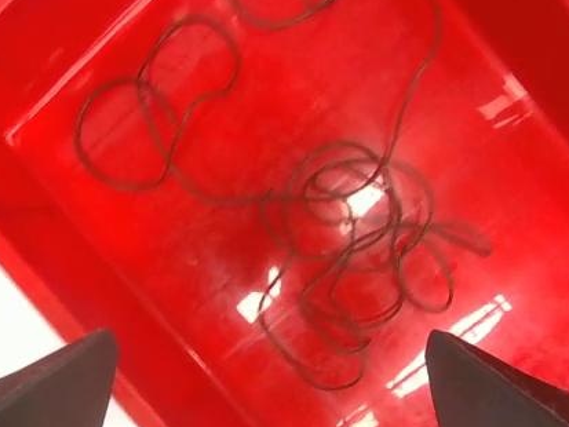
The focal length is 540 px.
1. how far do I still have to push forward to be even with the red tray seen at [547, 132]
18.5 centimetres.
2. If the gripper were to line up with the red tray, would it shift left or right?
Right.
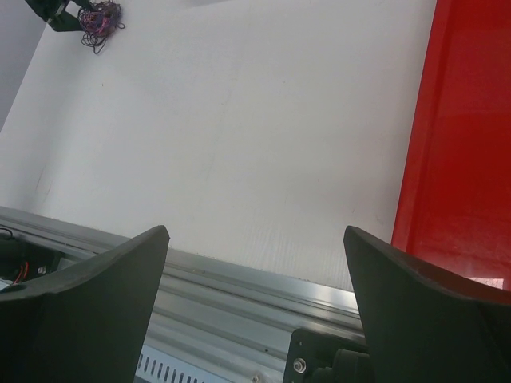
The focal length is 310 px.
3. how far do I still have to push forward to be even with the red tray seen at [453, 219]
9.3 centimetres.
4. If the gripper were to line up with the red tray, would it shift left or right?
Right.
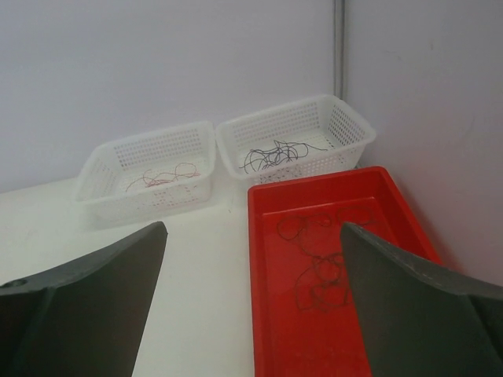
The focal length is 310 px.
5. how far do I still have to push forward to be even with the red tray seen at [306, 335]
4.5 centimetres.
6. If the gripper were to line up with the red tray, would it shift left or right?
Right.
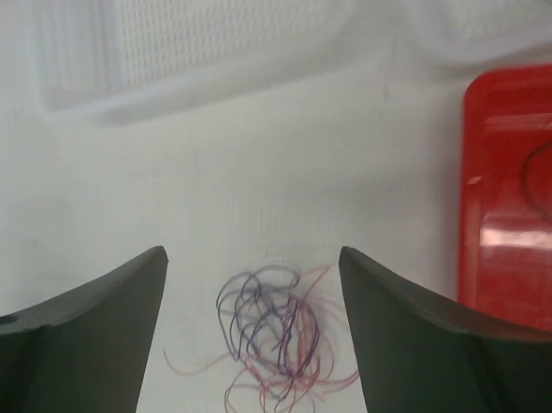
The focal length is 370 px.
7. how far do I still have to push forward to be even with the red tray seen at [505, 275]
6.6 centimetres.
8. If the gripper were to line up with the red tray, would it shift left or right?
Right.
